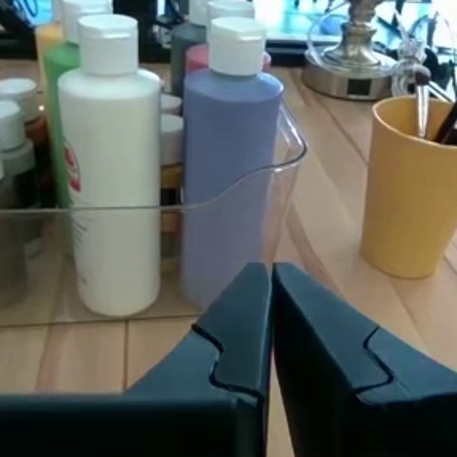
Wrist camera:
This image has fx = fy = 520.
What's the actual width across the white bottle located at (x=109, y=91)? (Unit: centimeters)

4.5 cm.

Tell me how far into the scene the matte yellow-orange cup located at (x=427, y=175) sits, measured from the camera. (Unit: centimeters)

30.2 cm.

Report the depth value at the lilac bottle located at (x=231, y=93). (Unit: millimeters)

243 mm.

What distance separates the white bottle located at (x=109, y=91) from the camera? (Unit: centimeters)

22.9 cm.

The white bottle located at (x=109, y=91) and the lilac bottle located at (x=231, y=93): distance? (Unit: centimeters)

5.6 cm.

